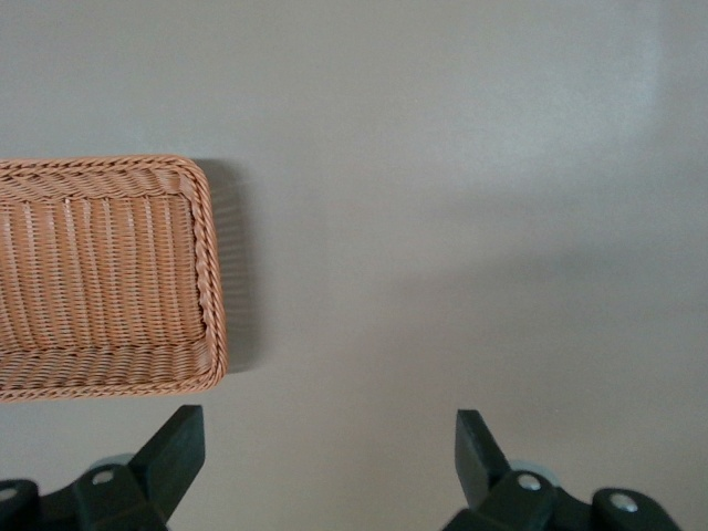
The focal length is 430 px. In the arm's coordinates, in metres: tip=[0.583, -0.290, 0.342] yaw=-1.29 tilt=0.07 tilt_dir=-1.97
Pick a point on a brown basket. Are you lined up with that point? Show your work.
Brown basket: at (210, 278)
Going straight down, the gripper lands at: (332, 284)
Gap right in the image ~ -0.122 m
Gap up in the image ~ 0.021 m
Image right, in the arm's axes = (cos(yaw), sin(yaw)) = (cos(-1.29), sin(-1.29)) = (0.277, -0.961)
Image up, in the arm's axes = (-sin(yaw), cos(yaw)) = (0.961, 0.277)
Move = gap right * image right + gap up * image up = -0.122 * (0.277, -0.961) + 0.021 * (0.961, 0.277) = (-0.014, 0.123) m
Target = tip + move = (0.583, -0.290) + (-0.014, 0.123) = (0.569, -0.167) m
Length of the move = sqrt((-0.014)**2 + 0.123**2) = 0.124 m
Lined up (within 0.02 m)? 0.124 >= 0.02, so no
